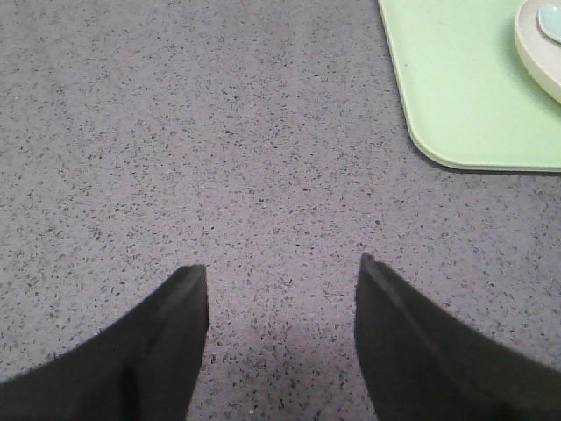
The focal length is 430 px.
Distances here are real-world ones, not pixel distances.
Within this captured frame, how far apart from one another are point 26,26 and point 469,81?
381 millimetres

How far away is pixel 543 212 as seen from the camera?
0.298 meters

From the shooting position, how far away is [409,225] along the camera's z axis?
285mm

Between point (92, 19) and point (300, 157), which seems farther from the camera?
point (92, 19)

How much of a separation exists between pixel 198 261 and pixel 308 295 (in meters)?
0.069

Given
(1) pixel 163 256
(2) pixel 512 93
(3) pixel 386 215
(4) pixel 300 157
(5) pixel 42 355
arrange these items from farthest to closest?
(2) pixel 512 93, (4) pixel 300 157, (3) pixel 386 215, (1) pixel 163 256, (5) pixel 42 355

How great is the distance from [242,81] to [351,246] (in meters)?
0.166

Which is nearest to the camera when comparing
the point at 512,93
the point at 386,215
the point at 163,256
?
the point at 163,256

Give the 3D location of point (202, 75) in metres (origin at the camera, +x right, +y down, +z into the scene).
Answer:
(-0.065, -0.094, 0.351)

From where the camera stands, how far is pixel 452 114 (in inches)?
13.57

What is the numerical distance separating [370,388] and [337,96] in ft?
0.903

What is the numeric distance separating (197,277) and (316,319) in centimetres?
14.9

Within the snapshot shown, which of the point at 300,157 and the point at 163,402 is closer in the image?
the point at 163,402

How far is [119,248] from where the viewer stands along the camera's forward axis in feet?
0.854

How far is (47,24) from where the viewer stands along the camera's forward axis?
0.374 m

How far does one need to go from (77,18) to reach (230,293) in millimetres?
290

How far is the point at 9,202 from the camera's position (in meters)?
0.273

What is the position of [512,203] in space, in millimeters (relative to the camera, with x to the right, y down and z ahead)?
(160, 9, 301)

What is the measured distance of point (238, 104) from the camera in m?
0.336

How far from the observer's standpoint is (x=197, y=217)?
276mm

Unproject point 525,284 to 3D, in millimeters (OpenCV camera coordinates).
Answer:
(150, 57, 267)

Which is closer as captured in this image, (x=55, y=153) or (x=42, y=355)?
(x=42, y=355)

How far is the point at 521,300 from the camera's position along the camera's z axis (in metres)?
0.261
